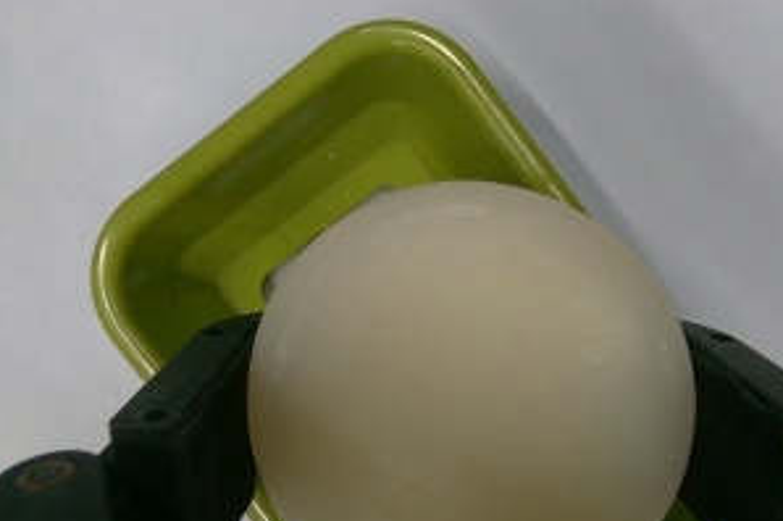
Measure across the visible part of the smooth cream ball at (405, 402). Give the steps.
Physical span ≈ 5.9 cm
Edge pixels: (250, 402), (692, 402)
Apparent span = 692 - 250 = 442 px
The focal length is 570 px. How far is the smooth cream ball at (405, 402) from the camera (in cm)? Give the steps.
Depth = focal length × physical span / apparent span = 570 × 5.9 / 442 = 7.6 cm
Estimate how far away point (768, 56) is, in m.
0.140
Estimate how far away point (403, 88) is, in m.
0.123
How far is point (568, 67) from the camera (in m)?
0.142
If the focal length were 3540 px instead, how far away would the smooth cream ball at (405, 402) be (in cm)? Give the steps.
Depth = focal length × physical span / apparent span = 3540 × 5.9 / 442 = 47.3 cm
